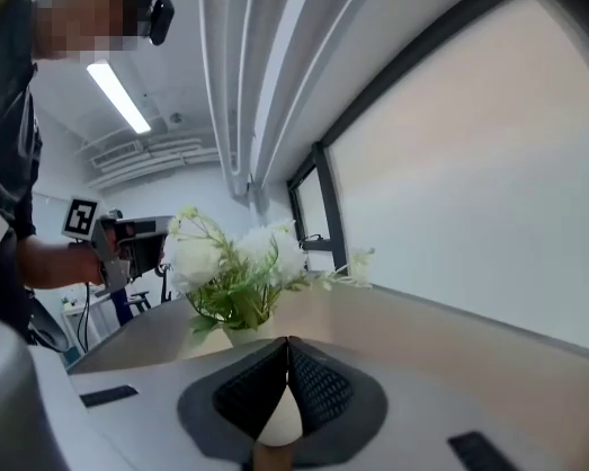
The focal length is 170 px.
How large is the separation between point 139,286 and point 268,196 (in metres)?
2.651

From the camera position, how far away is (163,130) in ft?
7.108

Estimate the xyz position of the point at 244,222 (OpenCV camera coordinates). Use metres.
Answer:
(-0.878, -0.238, 2.961)

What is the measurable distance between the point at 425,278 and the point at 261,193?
255.8 centimetres

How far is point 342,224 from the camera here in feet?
4.391

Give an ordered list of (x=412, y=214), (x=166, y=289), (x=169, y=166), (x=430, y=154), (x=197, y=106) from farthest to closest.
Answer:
(x=169, y=166), (x=197, y=106), (x=166, y=289), (x=412, y=214), (x=430, y=154)

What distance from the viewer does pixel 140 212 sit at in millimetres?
2491

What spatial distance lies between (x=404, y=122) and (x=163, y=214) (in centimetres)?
345.2

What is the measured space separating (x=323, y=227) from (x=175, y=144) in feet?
9.171

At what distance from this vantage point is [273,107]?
3.705ft

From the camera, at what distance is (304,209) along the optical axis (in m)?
2.037

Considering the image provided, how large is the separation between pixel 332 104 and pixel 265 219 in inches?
82.61

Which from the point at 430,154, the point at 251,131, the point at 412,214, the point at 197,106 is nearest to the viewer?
the point at 430,154

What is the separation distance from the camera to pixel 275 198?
2.223 meters

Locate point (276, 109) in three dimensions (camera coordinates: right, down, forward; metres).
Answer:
(-0.130, -0.964, 1.161)

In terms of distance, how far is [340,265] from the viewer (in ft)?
4.452

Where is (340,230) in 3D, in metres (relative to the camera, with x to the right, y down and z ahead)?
(0.374, -0.044, 1.362)

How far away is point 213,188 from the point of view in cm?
288.4

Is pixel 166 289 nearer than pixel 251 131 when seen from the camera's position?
No

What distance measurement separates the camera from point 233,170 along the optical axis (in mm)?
2119

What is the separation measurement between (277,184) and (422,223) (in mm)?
1853

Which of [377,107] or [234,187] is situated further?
[234,187]
